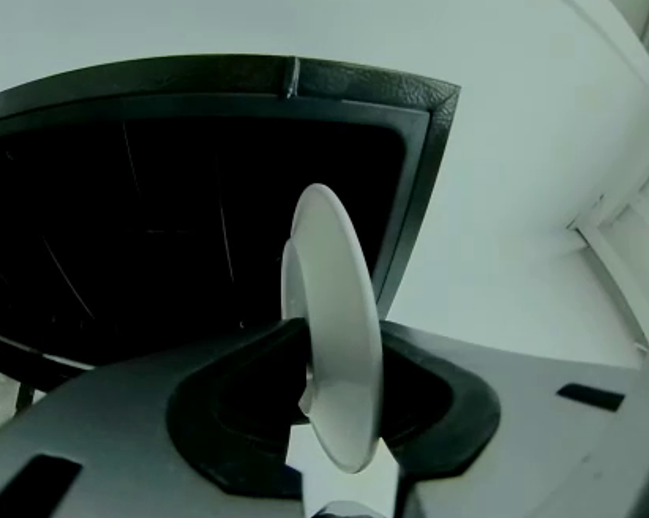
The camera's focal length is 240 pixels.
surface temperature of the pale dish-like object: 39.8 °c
Q: Depth estimate for point <412, 163>, please.
A: Around 14.5 centimetres.
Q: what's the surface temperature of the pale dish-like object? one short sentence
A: its surface temperature is 39.8 °c.
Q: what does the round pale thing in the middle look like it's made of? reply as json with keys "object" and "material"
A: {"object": "round pale dish-like thing", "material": "smooth ceramic or plastic"}
Q: how far point <313, 24> from the spot at <337, 343>
A: Around 45.4 centimetres.
Q: Of the two, the spot at <337, 343> and point <477, 212>, which one is farther back?
A: Point <477, 212>.
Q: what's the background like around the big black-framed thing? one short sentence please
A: it's a plain, pale wall or surface with a slightly greenish tint.
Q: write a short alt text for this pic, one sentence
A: a pale, dish-like object held on edge by a gripper, with a dark framed shape behind it.
